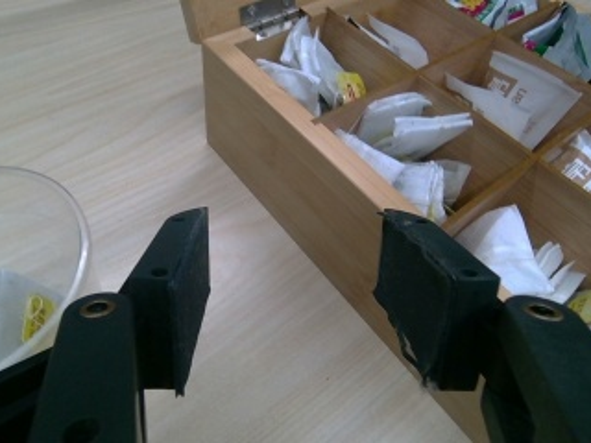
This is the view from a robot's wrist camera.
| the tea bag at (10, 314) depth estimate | 0.145 meters |
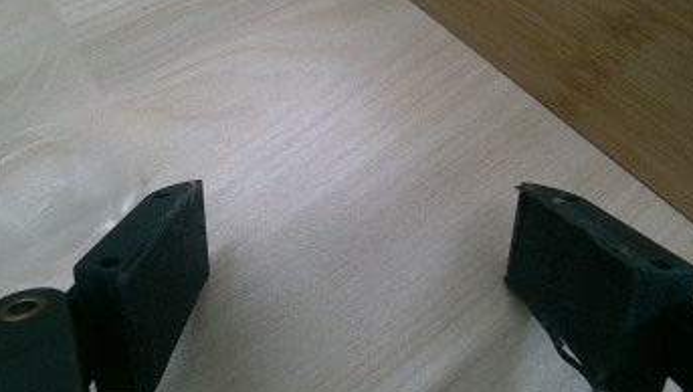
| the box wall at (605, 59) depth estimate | 0.110 meters |
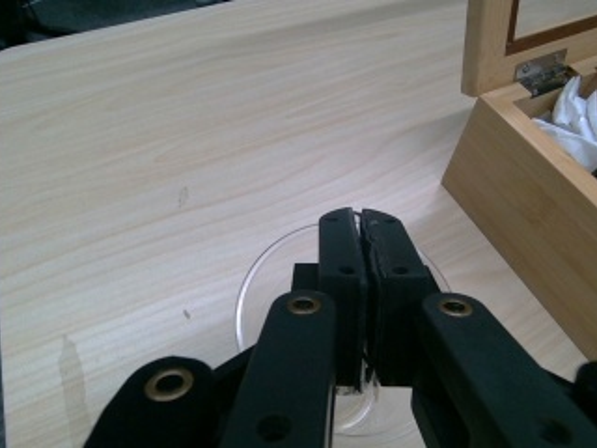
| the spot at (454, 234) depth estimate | 0.250 meters |
